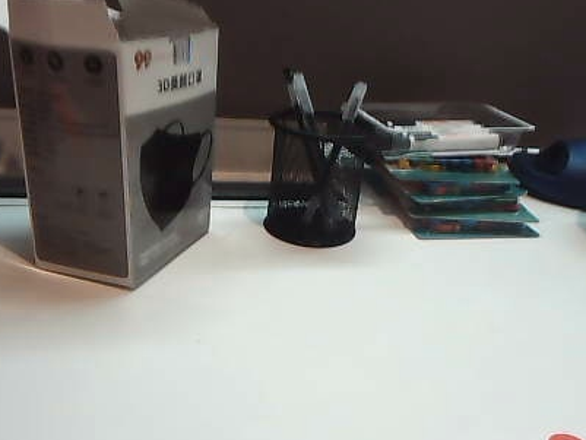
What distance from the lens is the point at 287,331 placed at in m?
0.442

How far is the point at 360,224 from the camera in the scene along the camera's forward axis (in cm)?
62.5

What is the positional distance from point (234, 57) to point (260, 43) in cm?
3.2

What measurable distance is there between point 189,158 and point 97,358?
6.96 inches

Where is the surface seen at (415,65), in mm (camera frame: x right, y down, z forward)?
(139, -175, 755)

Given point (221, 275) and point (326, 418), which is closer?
point (326, 418)

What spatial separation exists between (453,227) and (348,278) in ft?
0.513

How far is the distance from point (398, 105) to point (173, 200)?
30.7cm

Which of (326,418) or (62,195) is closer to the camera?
(326,418)

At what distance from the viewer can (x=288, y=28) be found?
0.707 m

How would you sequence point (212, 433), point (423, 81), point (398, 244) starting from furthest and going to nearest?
point (423, 81) > point (398, 244) > point (212, 433)

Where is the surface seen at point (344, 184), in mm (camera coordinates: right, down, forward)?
(44, -30, 567)

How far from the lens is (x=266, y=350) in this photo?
0.419 metres

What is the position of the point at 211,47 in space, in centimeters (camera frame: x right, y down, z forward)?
(-6.1, -12.8, 50.4)

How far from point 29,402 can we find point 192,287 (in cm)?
15.5

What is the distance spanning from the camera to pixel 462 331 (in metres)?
0.461

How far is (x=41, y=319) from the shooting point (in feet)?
1.414

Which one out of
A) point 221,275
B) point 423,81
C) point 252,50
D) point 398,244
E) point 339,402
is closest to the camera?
point 339,402

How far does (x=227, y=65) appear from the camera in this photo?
2.333 ft

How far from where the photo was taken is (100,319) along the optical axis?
1.433ft

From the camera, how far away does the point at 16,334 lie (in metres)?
0.413

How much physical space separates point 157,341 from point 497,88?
0.549 meters

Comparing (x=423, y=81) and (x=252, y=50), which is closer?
(x=252, y=50)
